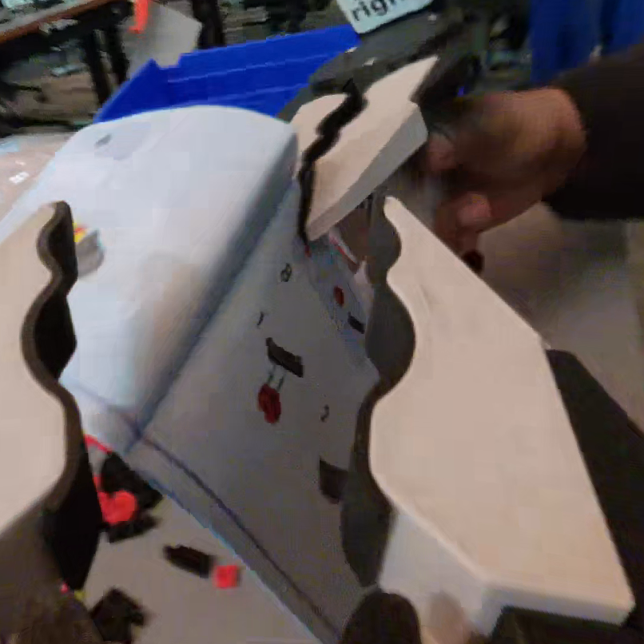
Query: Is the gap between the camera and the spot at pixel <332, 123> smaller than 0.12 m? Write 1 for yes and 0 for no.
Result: 0
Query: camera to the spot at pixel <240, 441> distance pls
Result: 16.5 cm
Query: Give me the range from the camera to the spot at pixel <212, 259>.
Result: 16.2 cm
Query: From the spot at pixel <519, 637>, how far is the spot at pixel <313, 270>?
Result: 14.5 cm
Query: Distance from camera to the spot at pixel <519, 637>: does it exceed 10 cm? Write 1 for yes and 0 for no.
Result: 0
